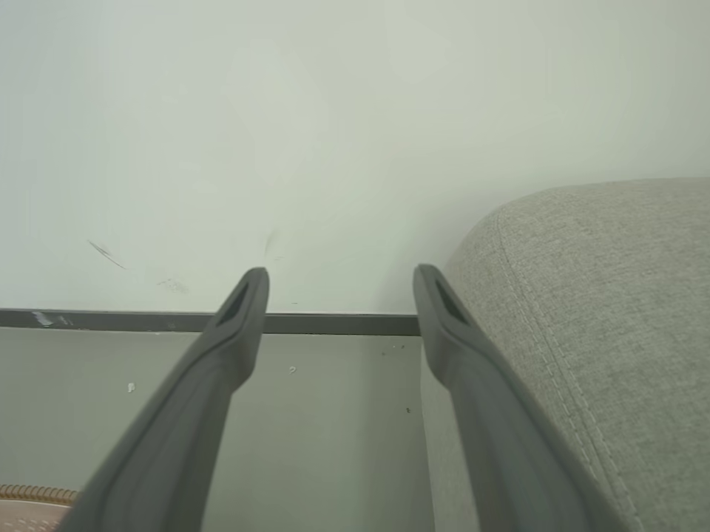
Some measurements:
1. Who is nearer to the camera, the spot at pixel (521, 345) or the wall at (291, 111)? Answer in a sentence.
Of the wall at (291, 111) and the spot at pixel (521, 345), the one nearer the lens is the spot at pixel (521, 345).
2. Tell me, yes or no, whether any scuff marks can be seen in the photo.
Yes, there are scuff marks.
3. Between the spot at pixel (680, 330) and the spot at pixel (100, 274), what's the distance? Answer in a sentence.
From the spot at pixel (680, 330) to the spot at pixel (100, 274) it is 0.643 meters.
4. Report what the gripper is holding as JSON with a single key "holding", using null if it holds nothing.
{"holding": null}
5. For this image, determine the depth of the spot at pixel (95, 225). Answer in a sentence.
From where the picture was taken, the spot at pixel (95, 225) is about 0.467 meters away.
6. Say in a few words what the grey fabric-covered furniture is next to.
the white wall
